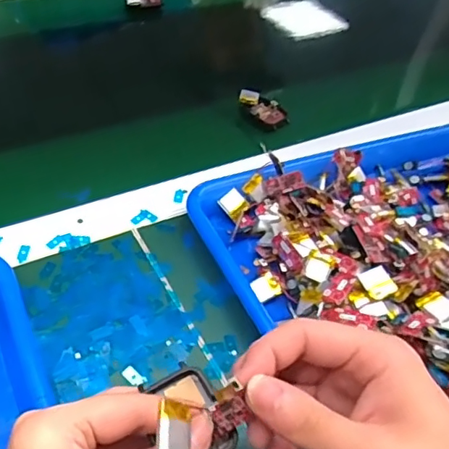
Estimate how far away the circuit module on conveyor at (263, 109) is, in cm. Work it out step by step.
Endpoints: (238, 98), (289, 122)
Real span ≈ 5.9 cm
Span in the image = sqrt((289 - 238)^2 + (122 - 98)^2) = 56 px
Focal length ≈ 520 px
Distance = focal length * real span / span in the image = 520 * 5.9 / 56 = 54.8 cm
